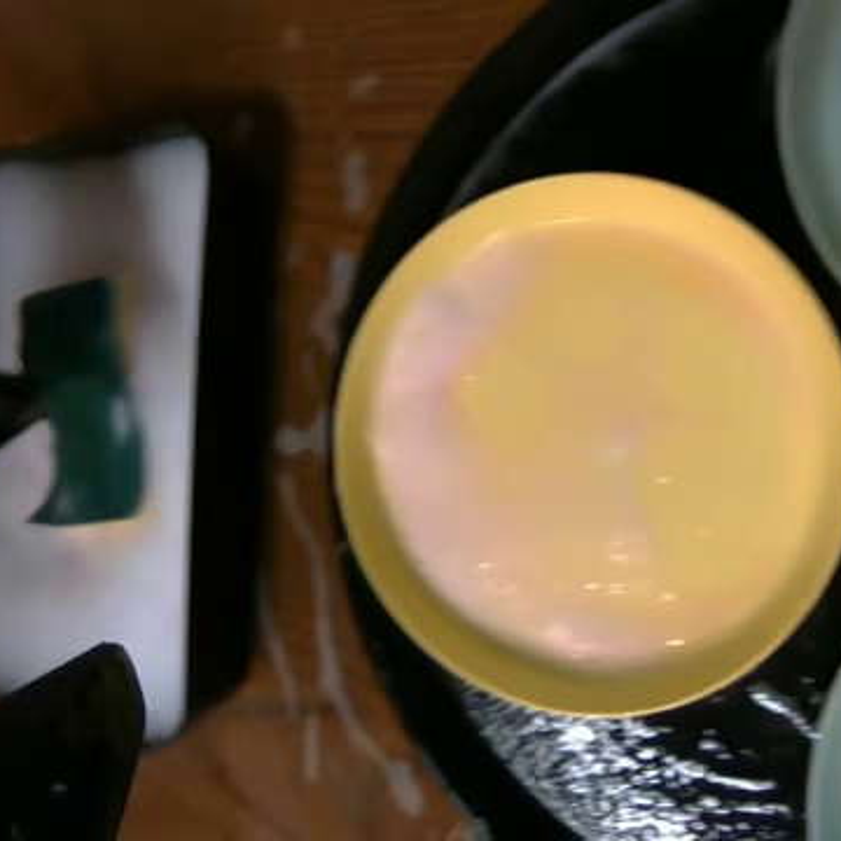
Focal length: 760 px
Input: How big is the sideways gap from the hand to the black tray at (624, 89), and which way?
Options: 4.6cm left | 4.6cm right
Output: 4.6cm right
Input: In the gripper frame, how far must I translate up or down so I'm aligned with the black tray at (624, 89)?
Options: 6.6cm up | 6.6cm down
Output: 6.6cm up
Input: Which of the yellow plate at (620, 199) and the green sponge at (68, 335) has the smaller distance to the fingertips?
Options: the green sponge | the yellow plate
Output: the yellow plate
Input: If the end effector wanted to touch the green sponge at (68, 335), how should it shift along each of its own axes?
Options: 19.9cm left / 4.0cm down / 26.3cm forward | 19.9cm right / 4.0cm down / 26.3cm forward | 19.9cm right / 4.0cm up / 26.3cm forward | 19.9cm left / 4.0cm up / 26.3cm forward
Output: 19.9cm left / 4.0cm down / 26.3cm forward
